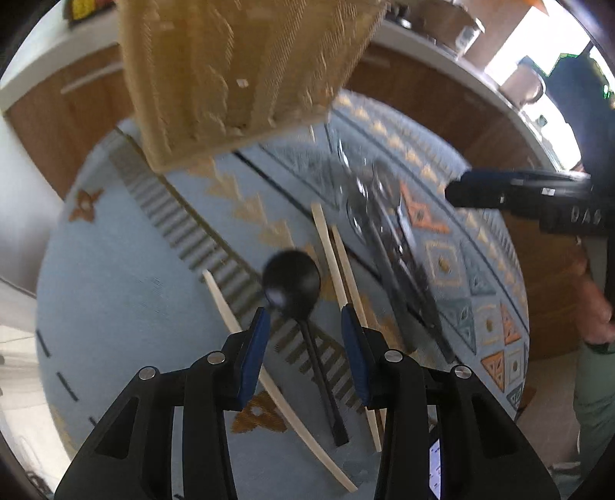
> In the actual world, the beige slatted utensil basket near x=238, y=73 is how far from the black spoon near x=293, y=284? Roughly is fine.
5 in
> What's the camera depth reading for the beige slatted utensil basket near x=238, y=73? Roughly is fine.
4 in
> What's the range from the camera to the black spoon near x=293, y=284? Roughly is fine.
5 in
